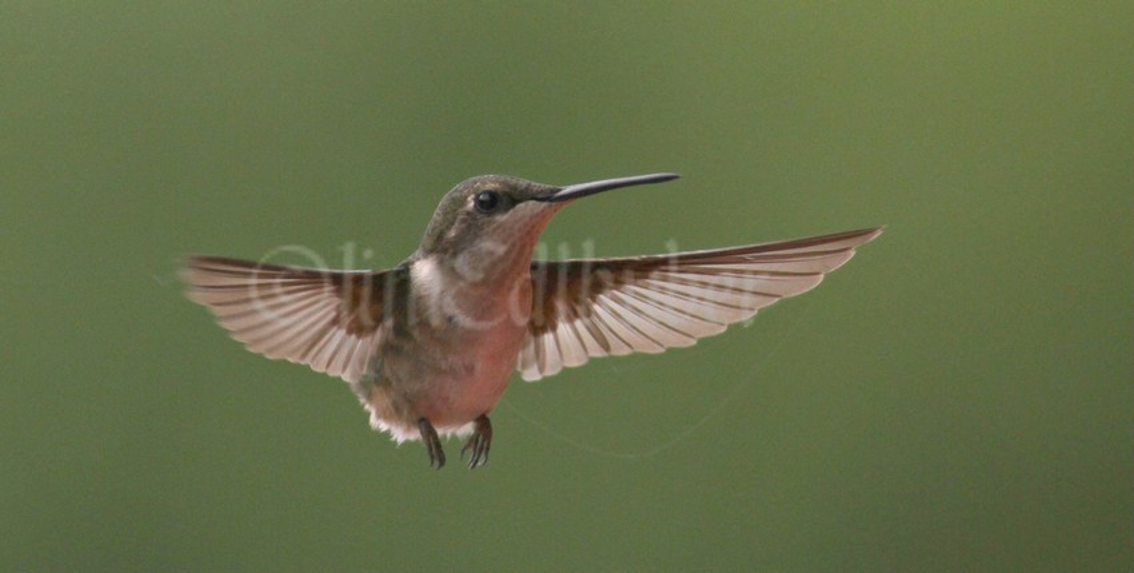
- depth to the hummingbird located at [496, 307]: 20.4cm
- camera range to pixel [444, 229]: 20.1cm
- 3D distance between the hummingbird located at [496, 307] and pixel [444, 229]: 1.1cm
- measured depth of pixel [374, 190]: 29.9cm
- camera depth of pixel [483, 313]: 20.3cm
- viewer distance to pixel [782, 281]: 20.7cm
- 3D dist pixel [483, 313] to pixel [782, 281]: 3.6cm
